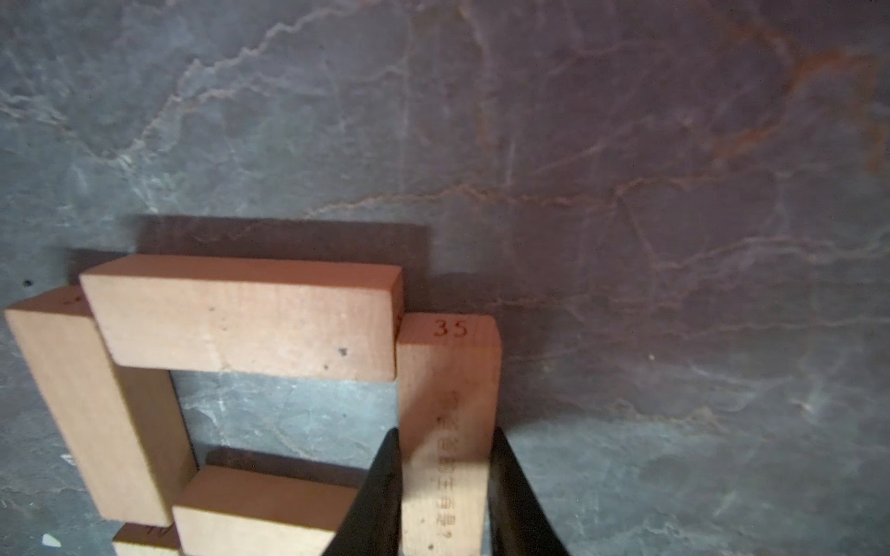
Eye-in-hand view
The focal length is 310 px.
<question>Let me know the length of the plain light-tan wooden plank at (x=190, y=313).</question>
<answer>7.6 centimetres</answer>
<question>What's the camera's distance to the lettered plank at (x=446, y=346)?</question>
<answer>7.3 centimetres</answer>
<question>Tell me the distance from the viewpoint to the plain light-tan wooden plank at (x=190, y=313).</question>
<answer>7.5 centimetres</answer>
